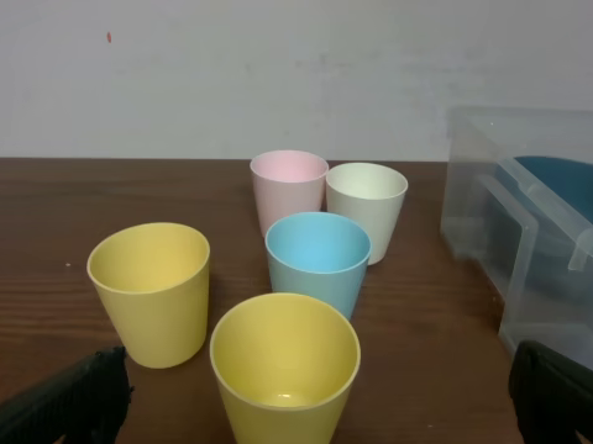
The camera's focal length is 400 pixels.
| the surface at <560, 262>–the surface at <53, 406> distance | 11.3 in. |
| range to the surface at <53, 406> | 2.8 in. |
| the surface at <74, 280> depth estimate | 14.6 in. |
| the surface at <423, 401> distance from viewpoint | 10.7 in. |
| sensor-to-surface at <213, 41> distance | 20.2 in. |
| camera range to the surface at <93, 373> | 3.3 in. |
